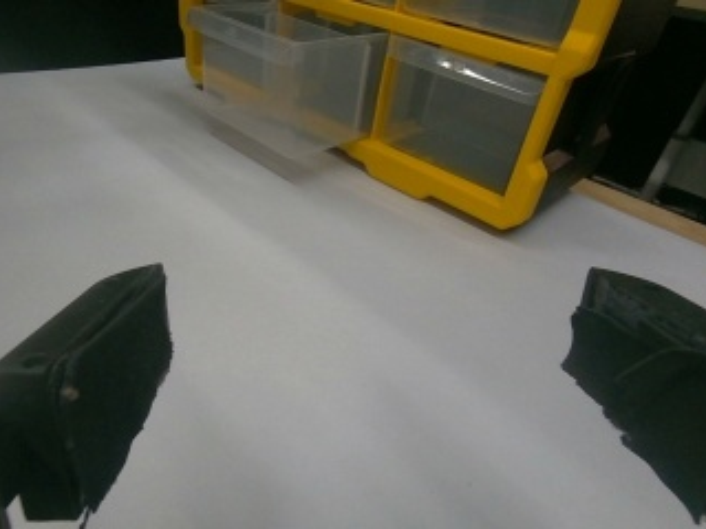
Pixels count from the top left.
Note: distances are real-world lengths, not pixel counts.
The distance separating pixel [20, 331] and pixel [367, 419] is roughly 6.4 in.
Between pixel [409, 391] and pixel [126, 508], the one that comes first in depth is pixel [126, 508].
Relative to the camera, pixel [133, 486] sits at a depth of 6.4 in.
